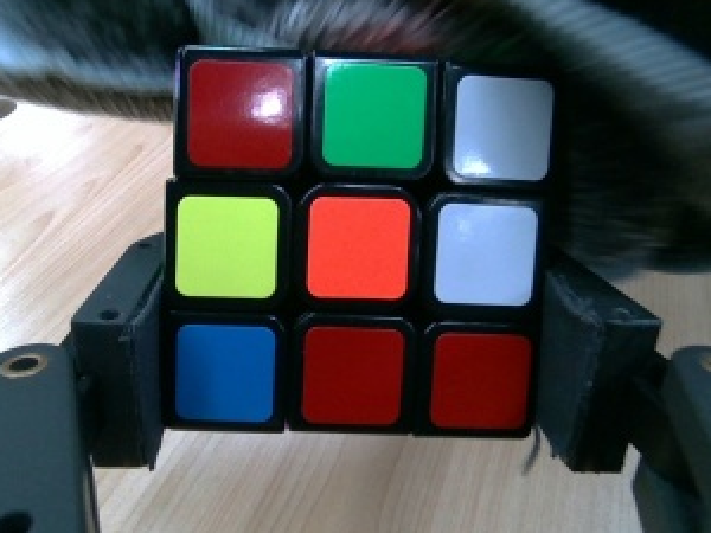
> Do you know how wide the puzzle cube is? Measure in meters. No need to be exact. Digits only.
0.06
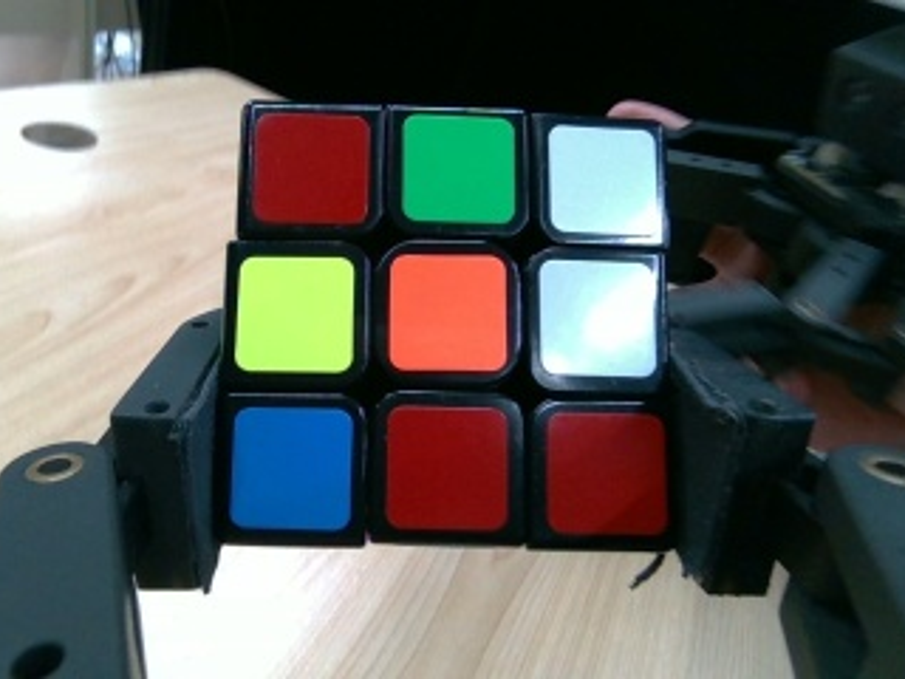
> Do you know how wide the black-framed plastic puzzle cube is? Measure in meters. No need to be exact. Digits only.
0.06
